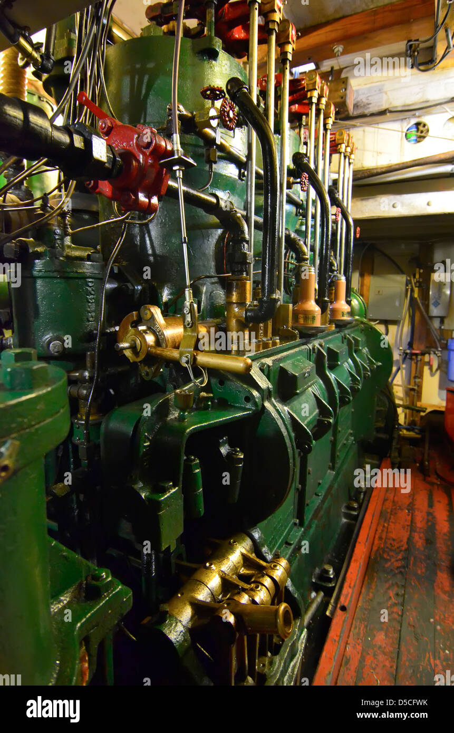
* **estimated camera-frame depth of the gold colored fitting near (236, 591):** 989 mm
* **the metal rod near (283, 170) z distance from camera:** 1484 mm
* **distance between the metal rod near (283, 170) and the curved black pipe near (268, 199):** 310 mm
